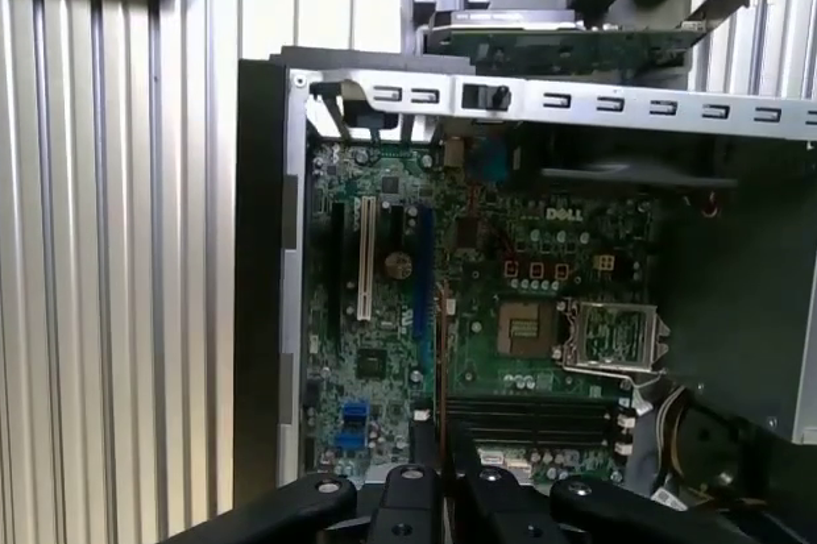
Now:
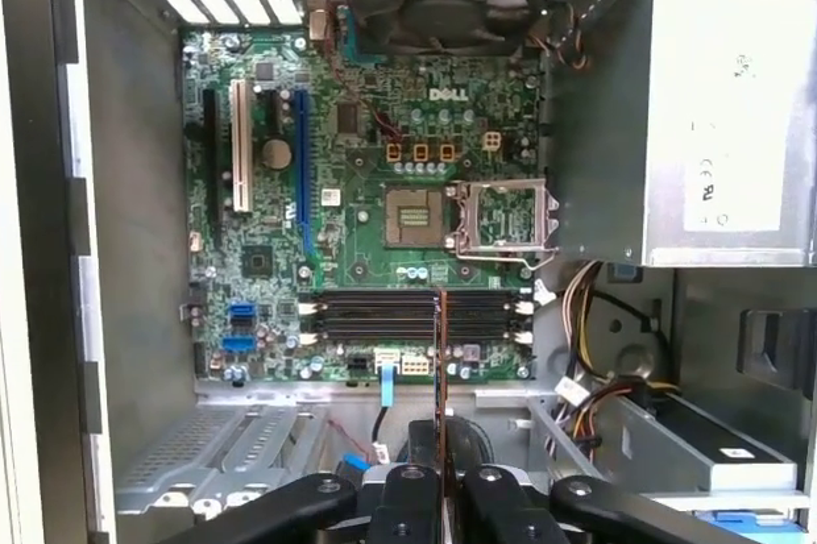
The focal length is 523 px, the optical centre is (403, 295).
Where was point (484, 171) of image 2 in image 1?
[592, 288]
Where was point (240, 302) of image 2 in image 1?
[352, 402]
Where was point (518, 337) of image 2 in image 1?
[618, 448]
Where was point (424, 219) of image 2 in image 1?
[534, 331]
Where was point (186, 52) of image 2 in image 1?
[316, 162]
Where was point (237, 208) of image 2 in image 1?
[360, 317]
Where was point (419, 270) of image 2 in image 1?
[526, 378]
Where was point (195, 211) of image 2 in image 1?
[315, 314]
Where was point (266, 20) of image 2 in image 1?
[397, 138]
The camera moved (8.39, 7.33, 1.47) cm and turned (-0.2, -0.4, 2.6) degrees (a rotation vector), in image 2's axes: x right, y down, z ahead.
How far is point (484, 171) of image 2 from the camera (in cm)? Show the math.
In image 1: (592, 288)
Lens distortion: small
Corrected for the turn = (592, 288) rotated by (0.2, 0.4, -2.6) degrees = (596, 277)
Disparity in x = 596 − 484 = 112 px
Pixels from centre = 596 − 403 = 193 px
Depth = (focal length × move right − pixels from centre × move ahead) / disparity = (523 × 8.39 − 193 × 1.47) / 112 = (4387.97 − 283.71) / 112 = 4104.26 / 112 = 36.6 cm
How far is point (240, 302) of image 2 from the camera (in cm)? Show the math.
In image 1: (352, 402)
Lens distortion: small
Corrected for the turn = (352, 402) rotated by (0.2, 0.4, -2.6) degrees = (361, 402)
Disparity in x = 361 − 240 = 121 px
Pixels from centre = 361 − 403 = -42 px
Depth = (focal length × move right − pixels from centre × move ahead) / disparity = (523 × 8.39 − (-42) × 1.47) / 121 = (4387.97 − (-61.74)) / 121 = 4449.71 / 121 = 36.8 cm
